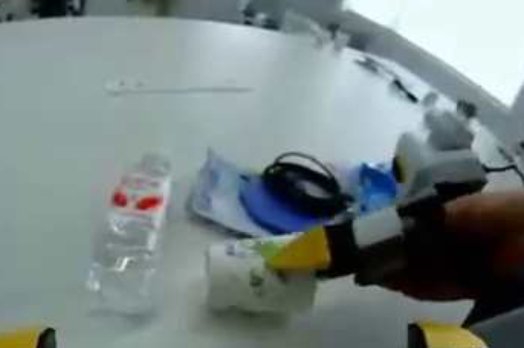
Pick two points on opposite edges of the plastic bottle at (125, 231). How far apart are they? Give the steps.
Actual size: about 4.4 cm
Edges: (103, 228), (158, 236)
Size in pixels = sqrt((158 - 103)^2 + (236 - 228)^2) = 56 px
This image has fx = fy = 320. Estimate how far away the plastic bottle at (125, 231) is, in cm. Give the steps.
Distance from the camera = focal length * actual size / size in pixels = 320 * 4.4 / 56 = 25.1 cm
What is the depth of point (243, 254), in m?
0.246
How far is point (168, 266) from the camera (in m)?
0.291
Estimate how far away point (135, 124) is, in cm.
45.6
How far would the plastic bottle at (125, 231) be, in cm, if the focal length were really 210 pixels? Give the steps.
Distance from the camera = focal length * actual size / size in pixels = 210 * 4.4 / 56 = 16.5 cm
